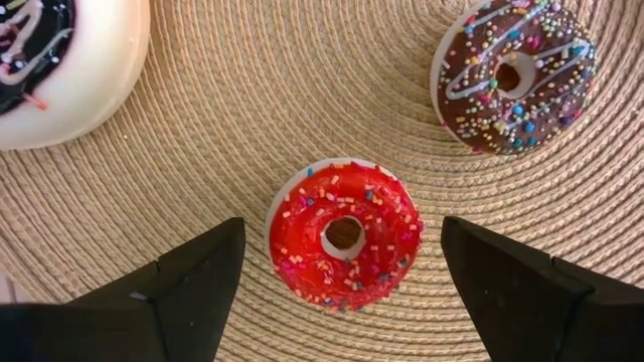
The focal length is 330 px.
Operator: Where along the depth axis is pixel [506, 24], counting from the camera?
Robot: 9.4 centimeters or so.
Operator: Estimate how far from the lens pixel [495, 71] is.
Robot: Roughly 10.2 centimeters.
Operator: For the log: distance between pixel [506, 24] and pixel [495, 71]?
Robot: I get 1.4 centimeters.
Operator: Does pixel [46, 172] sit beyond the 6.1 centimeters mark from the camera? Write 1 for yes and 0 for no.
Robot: 1
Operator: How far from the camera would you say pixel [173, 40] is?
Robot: Roughly 10.8 centimeters.
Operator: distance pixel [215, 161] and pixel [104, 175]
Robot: About 4.0 centimeters, straight-line.
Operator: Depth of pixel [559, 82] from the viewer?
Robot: I'd estimate 9.7 centimeters.
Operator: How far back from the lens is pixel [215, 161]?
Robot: Pixel [215, 161] sits about 11.5 centimeters away.
